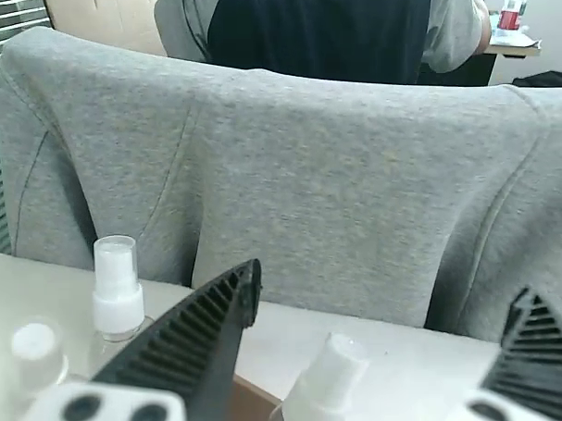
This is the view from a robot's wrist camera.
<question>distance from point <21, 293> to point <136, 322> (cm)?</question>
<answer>about 20.7 centimeters</answer>
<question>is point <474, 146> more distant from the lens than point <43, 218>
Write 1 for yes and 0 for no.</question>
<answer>0</answer>
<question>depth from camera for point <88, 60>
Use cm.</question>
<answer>about 26.9 centimeters</answer>
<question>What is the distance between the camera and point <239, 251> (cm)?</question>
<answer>about 31.9 centimeters</answer>
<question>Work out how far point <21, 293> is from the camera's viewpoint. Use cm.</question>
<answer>about 35.1 centimeters</answer>
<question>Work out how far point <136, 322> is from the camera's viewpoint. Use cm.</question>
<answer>about 20.4 centimeters</answer>
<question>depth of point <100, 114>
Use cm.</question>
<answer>about 28.4 centimeters</answer>
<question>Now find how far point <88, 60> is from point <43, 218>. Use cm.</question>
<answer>about 15.8 centimeters</answer>
